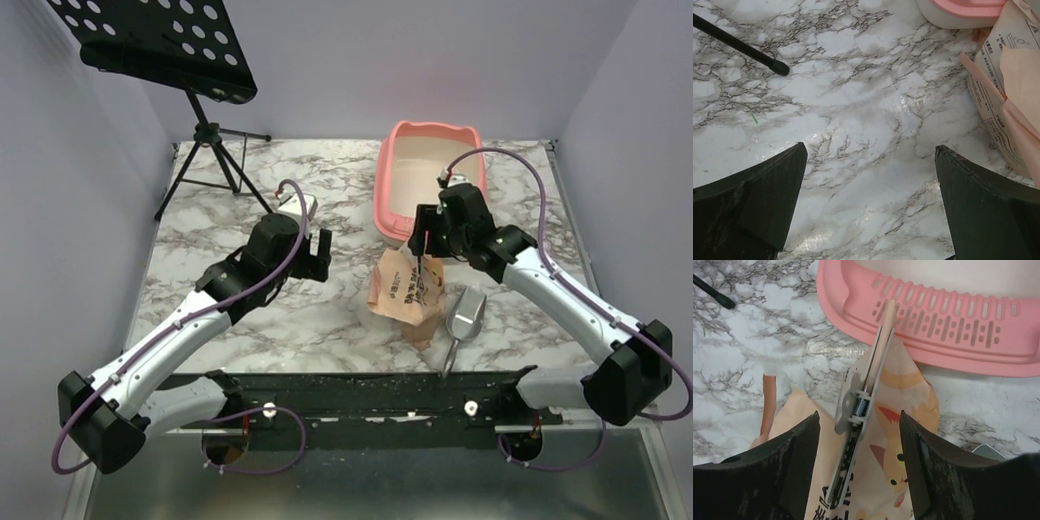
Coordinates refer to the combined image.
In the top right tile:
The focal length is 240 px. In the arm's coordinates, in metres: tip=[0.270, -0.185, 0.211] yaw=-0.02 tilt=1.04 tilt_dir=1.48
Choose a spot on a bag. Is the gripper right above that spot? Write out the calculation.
Bag: pixel (1028, 94)
Where the gripper would land: (860, 155)
Gap right in the picture ≈ 0.155 m
Gap up in the picture ≈ 0.054 m
Picture right, in the arm's axes = (cos(yaw), sin(yaw)) = (cos(-0.02), sin(-0.02)) = (1.000, -0.020)
Picture up, in the arm's axes = (-sin(yaw), cos(yaw)) = (0.020, 1.000)
Move = gap right · picture right + gap up · picture up = 0.155 · (1.000, -0.020) + 0.054 · (0.020, 1.000) = (0.156, 0.051) m
Goal = tip + move = (0.270, -0.185) + (0.156, 0.051) = (0.426, -0.134) m
Distance to move = √(0.156² + 0.051²) = 0.164 m
Lined up (within 0.02 m)? 0.164 ≥ 0.02, so no
